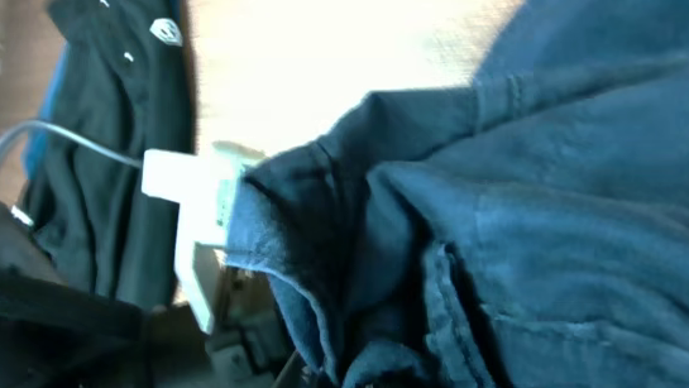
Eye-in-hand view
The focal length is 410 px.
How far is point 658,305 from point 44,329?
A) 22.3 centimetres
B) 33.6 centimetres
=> A) 22.3 centimetres
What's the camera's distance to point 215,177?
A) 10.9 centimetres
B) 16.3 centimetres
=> B) 16.3 centimetres
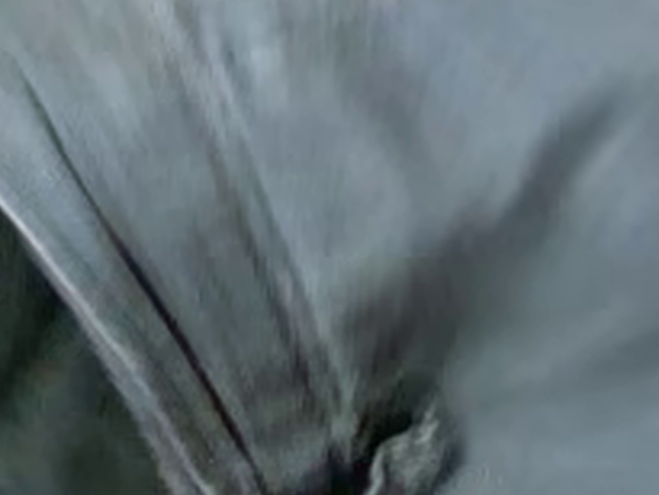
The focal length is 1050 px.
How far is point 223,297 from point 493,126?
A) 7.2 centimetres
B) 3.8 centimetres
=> A) 7.2 centimetres
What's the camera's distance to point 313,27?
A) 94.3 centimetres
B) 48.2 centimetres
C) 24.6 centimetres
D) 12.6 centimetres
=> C) 24.6 centimetres
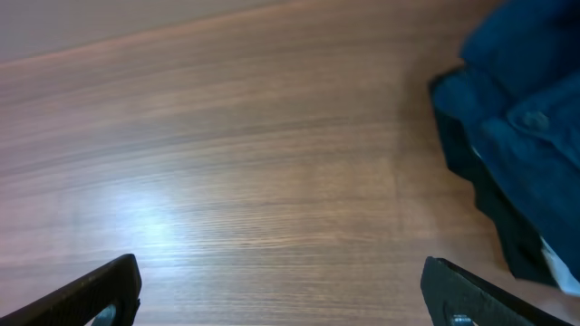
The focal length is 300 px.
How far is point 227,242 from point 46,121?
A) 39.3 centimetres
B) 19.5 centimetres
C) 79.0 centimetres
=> A) 39.3 centimetres
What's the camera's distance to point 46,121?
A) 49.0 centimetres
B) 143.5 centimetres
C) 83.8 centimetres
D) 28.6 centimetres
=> A) 49.0 centimetres
